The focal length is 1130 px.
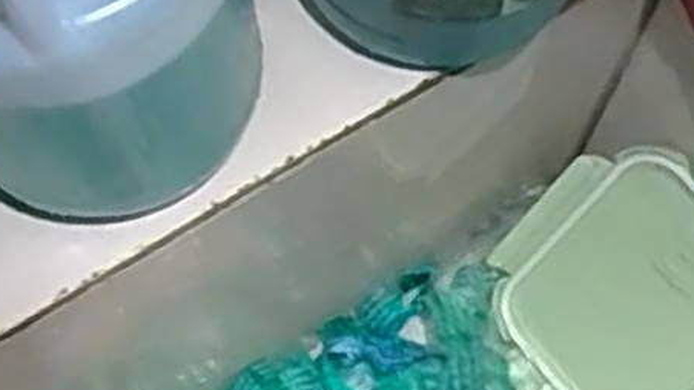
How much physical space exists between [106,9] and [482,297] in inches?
20.40

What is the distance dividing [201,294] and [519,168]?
26.2 centimetres

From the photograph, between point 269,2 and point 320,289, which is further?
point 320,289

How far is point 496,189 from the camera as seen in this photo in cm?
85.5

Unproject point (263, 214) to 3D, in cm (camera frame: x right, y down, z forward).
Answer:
(-6.4, 1.5, 85.9)

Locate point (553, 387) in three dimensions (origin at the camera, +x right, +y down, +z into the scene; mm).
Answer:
(152, 142, 839)

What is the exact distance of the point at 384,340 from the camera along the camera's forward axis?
878 millimetres

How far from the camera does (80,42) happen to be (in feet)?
1.255

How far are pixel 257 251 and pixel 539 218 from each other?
0.721ft

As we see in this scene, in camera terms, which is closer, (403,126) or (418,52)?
(418,52)

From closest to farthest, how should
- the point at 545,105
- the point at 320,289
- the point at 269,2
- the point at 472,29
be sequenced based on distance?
the point at 472,29, the point at 269,2, the point at 545,105, the point at 320,289

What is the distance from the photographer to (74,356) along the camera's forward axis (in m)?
0.862

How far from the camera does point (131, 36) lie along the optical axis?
1.289 feet

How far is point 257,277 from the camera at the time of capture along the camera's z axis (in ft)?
2.862

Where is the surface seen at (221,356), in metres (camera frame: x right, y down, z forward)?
(-0.099, 0.128, 0.884)

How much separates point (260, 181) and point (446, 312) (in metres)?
0.340

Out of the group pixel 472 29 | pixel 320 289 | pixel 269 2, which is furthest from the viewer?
pixel 320 289

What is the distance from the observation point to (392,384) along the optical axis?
2.868ft

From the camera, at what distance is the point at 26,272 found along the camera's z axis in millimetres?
528

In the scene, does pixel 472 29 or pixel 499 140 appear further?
pixel 499 140

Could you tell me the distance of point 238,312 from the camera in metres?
0.875

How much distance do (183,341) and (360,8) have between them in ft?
1.382

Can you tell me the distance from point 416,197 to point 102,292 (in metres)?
0.251
